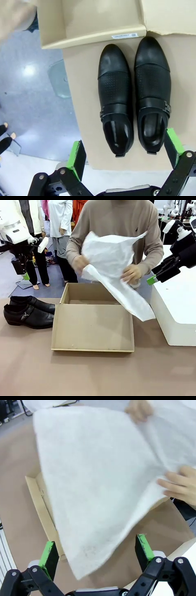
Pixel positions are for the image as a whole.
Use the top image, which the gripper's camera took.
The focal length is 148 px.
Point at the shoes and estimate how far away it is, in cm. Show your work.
Pixel: (115, 93)
Edges: (113, 44), (117, 157)
Apparent size = √((117 − 113)² + (157 − 44)²) = 113 px
Real size ≈ 27.7 cm
Depth = focal length × real size ÷ apparent size = 148 × 27.7 ÷ 113 = 36.3 cm
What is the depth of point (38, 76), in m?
1.520
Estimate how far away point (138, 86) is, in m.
0.323
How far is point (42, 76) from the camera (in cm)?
150.6
